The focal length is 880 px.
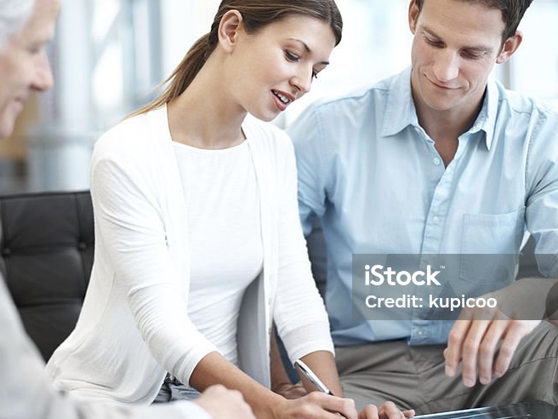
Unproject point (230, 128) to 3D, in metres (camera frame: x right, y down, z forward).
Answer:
(-0.09, -0.14, 1.54)

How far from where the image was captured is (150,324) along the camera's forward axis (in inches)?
52.3

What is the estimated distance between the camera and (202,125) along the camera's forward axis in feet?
5.00

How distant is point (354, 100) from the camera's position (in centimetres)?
186

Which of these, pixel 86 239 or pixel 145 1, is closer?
pixel 86 239

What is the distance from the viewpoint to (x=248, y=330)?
5.13ft

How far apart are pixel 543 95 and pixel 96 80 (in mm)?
2681

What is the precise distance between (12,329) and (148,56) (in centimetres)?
435

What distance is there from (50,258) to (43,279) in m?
0.05

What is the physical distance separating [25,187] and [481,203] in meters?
3.62

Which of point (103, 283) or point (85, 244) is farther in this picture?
point (85, 244)

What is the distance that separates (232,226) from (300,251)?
18 cm

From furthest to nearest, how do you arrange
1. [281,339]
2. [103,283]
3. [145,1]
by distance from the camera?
[145,1], [281,339], [103,283]

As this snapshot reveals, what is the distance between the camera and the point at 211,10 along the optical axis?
4564 millimetres

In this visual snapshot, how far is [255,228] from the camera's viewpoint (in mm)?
1547

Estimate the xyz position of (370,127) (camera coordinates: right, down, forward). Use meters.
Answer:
(0.19, -0.17, 1.83)

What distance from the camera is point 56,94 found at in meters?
5.19

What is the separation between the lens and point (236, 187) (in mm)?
1543

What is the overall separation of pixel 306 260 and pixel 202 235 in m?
0.26

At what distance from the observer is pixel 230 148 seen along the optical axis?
1554mm

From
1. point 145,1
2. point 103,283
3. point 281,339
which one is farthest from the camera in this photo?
point 145,1

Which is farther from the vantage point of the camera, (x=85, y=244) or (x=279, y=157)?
(x=85, y=244)

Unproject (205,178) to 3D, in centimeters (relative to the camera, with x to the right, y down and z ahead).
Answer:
(-13, -5, 151)
